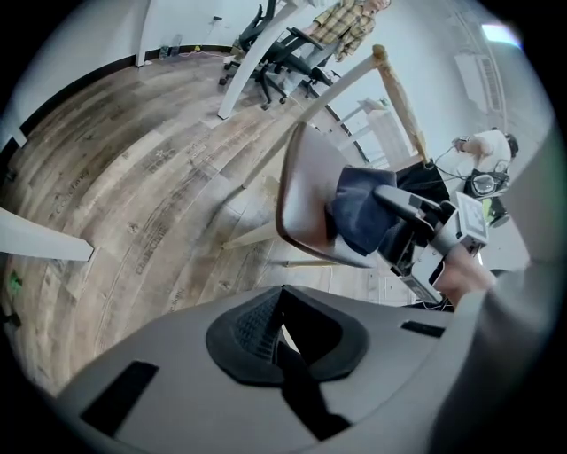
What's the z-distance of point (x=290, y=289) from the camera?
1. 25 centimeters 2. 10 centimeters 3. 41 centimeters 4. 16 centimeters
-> 2. 10 centimeters
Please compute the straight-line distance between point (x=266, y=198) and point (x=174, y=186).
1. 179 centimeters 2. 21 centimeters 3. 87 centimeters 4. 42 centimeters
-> 4. 42 centimeters
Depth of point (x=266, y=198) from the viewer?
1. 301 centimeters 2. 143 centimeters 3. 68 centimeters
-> 3. 68 centimeters
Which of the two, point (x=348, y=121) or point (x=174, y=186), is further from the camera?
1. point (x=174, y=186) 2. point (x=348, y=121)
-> 2. point (x=348, y=121)
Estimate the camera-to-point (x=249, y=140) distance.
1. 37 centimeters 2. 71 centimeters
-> 2. 71 centimeters
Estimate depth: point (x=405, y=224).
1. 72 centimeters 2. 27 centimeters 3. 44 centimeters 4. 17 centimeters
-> 4. 17 centimeters
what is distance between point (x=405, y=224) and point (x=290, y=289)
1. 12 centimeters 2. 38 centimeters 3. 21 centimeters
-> 3. 21 centimeters
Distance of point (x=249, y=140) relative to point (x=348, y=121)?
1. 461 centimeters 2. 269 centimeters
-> 2. 269 centimeters
